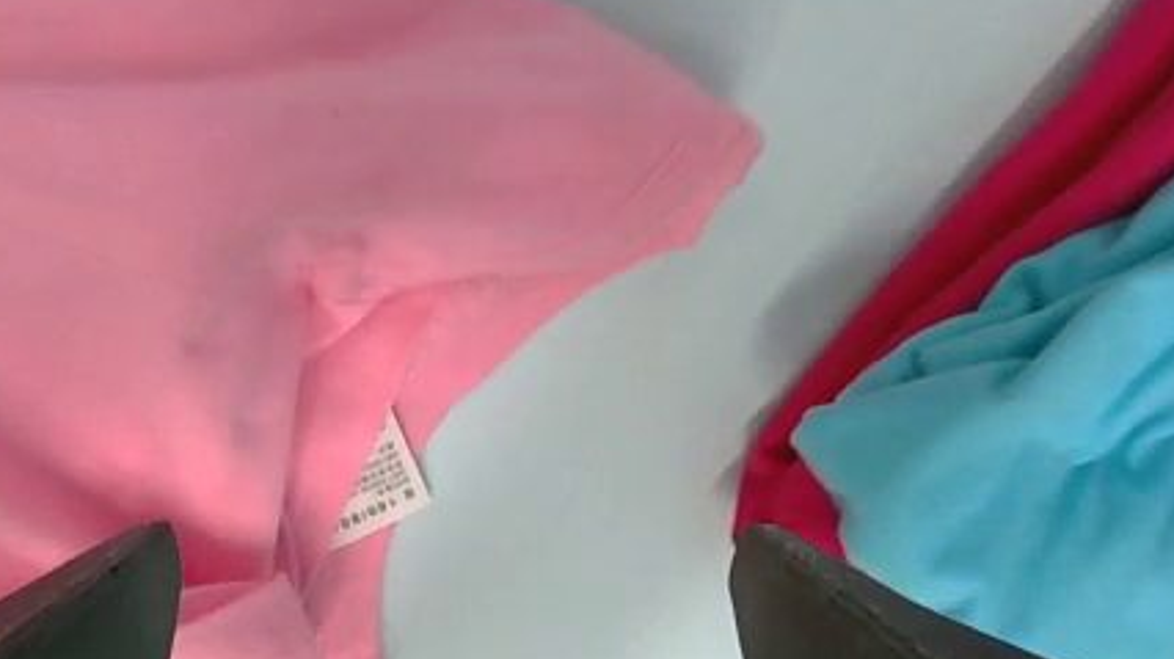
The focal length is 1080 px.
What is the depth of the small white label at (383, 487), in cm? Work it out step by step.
Physical size ≈ 1.7 cm
Endpoints: (360, 477), (423, 506)
Size in pixels = sqrt((423 - 360)^2 + (506 - 477)^2) = 69 px
Distance = focal length * physical size / size in pixels = 1080 * 1.7 / 69 = 26.6 cm
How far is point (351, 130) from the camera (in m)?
0.214
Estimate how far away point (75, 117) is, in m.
0.211
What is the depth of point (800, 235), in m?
0.246
